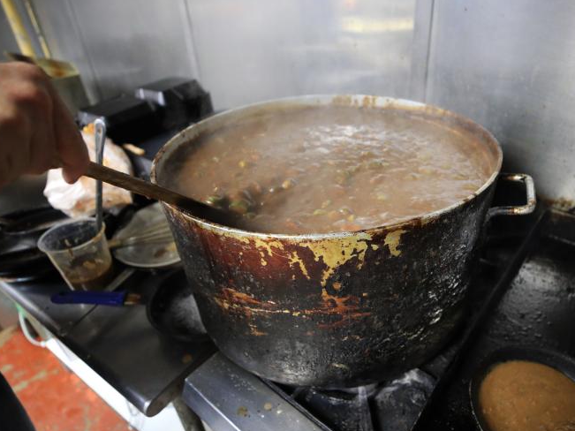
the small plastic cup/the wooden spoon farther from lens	the small plastic cup
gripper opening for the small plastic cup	113mm
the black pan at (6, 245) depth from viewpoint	975mm
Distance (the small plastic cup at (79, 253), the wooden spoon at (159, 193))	405mm
